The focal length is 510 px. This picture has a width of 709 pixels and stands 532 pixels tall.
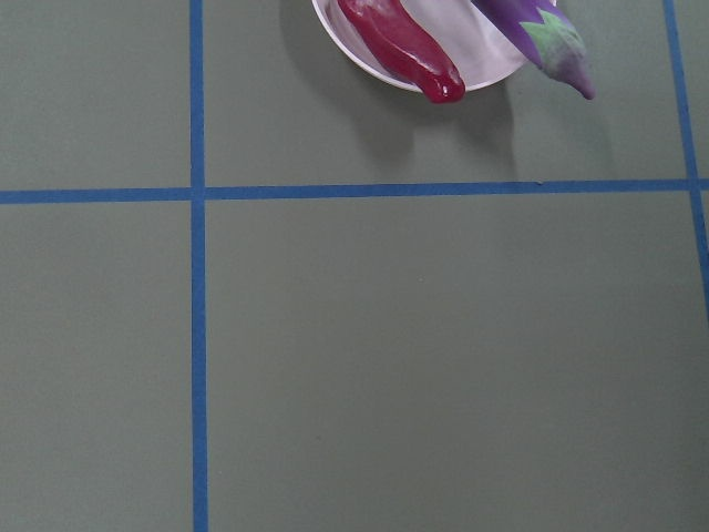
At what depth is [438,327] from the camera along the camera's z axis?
0.39 meters

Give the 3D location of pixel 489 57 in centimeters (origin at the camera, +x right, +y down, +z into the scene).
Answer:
(10.9, -17.1, 41.6)

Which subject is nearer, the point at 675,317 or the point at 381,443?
the point at 381,443

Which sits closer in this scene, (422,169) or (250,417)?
(250,417)

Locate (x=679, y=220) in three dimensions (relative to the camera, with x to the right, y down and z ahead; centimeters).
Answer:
(26.8, -4.0, 42.3)

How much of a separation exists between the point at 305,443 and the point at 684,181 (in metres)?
0.37

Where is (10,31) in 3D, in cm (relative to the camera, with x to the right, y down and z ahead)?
(-26.3, -18.1, 39.0)

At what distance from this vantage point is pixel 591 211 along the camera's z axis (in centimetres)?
41.7

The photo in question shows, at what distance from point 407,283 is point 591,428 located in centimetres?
18.0

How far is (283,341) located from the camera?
0.38 meters

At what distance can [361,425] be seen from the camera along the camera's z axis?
378 mm

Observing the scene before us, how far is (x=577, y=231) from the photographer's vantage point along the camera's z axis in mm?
414

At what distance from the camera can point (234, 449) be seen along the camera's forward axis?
36.8 cm

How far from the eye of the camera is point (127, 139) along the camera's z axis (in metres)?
0.39

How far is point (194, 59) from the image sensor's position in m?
0.40

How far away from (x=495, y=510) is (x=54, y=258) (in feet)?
1.22

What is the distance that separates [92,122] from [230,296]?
169 mm

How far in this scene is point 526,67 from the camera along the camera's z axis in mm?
428

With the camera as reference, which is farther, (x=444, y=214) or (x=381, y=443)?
(x=444, y=214)

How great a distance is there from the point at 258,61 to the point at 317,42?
0.05 meters

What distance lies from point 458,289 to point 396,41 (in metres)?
0.19
